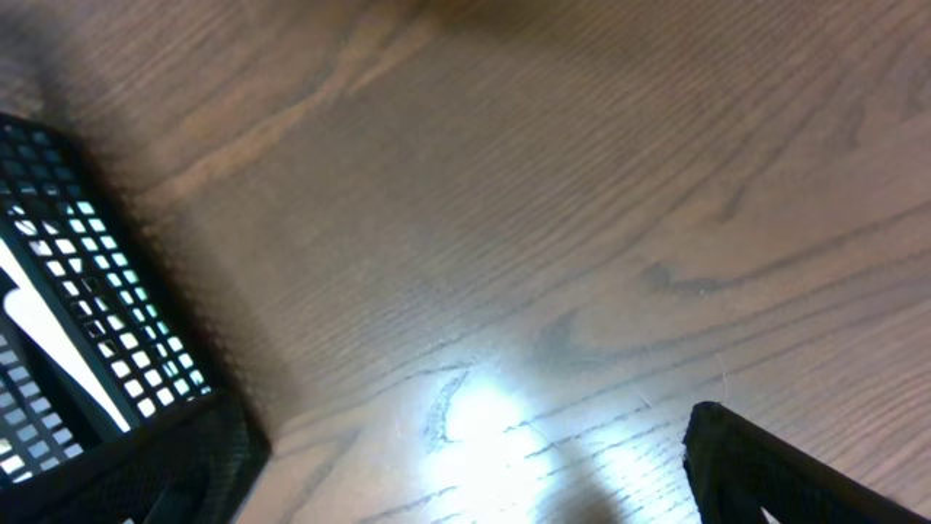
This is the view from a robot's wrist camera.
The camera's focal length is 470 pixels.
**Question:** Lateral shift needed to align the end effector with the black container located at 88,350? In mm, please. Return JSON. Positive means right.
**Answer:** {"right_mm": -184}

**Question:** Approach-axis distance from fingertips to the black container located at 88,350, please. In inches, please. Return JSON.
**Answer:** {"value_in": 4.6}

